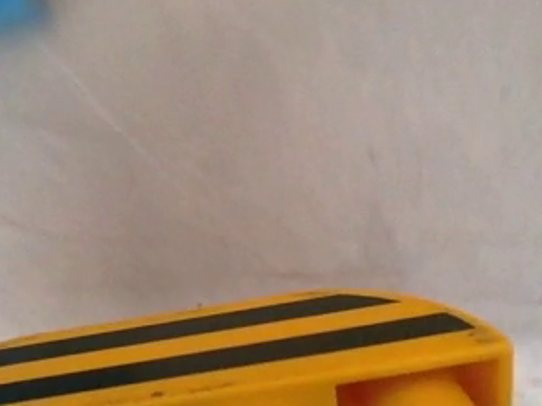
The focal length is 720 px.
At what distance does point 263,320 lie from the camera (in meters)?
0.080

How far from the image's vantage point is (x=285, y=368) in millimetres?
65

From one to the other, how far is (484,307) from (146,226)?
0.198 feet

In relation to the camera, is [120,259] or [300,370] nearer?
[300,370]

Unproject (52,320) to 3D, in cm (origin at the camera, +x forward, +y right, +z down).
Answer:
(12.2, -3.8, 2.0)

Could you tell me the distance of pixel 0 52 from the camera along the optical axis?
11.4 centimetres

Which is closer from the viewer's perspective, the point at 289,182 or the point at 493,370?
the point at 493,370

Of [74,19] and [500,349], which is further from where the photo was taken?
[74,19]

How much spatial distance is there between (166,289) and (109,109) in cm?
3.2

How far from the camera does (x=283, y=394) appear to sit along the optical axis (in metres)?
0.062

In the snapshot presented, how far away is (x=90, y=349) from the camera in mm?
74

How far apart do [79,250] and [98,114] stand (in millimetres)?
23

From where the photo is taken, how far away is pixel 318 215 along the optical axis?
0.124 m

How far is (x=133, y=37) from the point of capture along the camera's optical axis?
116mm

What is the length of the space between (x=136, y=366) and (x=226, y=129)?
0.190 feet

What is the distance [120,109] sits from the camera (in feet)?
0.387

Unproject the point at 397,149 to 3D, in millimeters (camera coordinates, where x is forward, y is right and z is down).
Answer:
(124, 21, -9)

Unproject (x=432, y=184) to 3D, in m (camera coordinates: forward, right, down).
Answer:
(0.125, 0.027, -0.003)

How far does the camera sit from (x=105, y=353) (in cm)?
7.4

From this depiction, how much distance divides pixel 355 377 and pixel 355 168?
2.52 inches
